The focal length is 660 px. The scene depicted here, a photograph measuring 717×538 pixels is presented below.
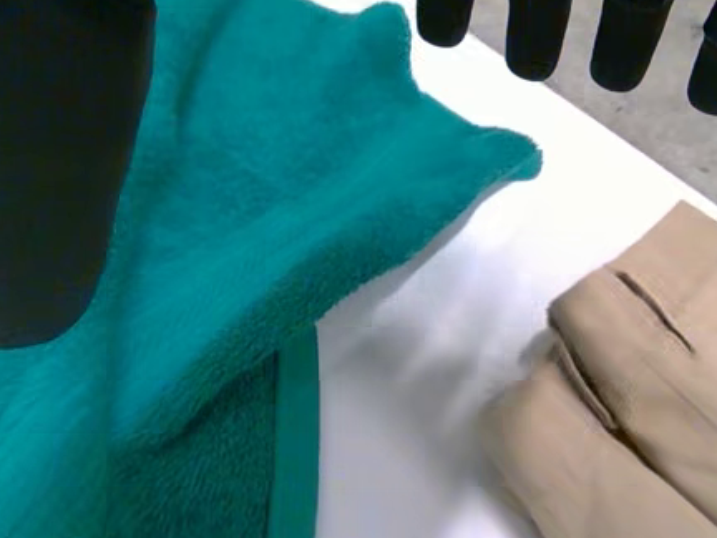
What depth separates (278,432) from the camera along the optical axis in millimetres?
220

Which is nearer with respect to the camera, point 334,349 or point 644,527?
point 644,527

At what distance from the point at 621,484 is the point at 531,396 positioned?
42 millimetres

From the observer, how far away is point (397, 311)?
0.288 m

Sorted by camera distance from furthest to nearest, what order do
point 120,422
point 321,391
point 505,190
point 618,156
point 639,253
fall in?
point 618,156 > point 505,190 > point 639,253 > point 321,391 > point 120,422

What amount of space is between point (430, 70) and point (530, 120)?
89 millimetres

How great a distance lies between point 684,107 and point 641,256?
311 millimetres

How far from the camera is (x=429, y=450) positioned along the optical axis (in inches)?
9.52

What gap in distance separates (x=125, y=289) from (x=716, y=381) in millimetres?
231

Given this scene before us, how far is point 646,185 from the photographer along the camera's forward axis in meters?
0.523

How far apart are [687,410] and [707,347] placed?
0.045 meters

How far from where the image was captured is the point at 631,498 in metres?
0.205

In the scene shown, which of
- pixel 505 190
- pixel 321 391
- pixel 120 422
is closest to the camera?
pixel 120 422

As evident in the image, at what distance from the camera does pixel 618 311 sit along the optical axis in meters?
0.258

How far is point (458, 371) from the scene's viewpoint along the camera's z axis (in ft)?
0.909

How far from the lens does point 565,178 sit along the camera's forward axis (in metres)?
0.462

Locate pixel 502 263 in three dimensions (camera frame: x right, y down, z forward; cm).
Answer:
(7.8, -0.3, 34.8)

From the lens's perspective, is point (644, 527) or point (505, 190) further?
point (505, 190)

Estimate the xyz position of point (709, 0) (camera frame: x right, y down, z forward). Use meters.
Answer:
(0.279, -0.214, 0.502)

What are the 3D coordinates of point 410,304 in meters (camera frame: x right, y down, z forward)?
(0.024, 0.016, 0.296)

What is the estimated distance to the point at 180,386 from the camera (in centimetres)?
20.8

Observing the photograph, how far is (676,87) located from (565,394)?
423 mm

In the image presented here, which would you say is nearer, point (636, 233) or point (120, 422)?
point (120, 422)
